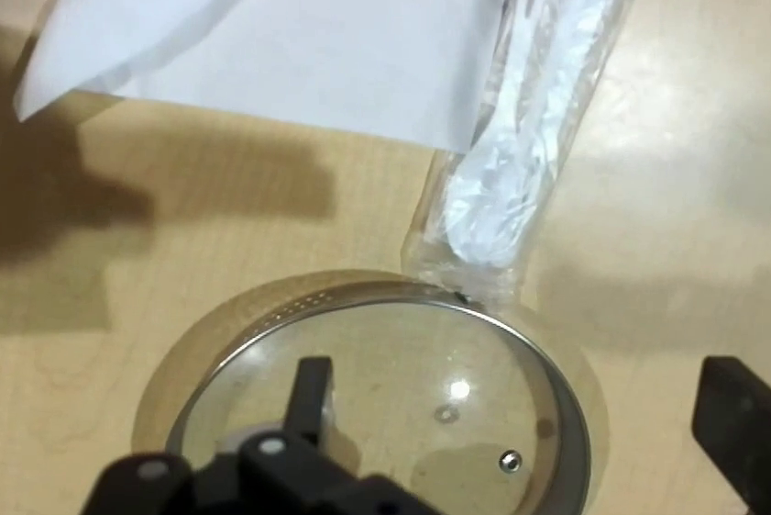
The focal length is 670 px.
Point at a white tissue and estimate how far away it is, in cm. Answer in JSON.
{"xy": [362, 60], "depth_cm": 27.1}
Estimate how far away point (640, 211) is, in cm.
31.5
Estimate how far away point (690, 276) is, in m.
0.331
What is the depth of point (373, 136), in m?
0.286
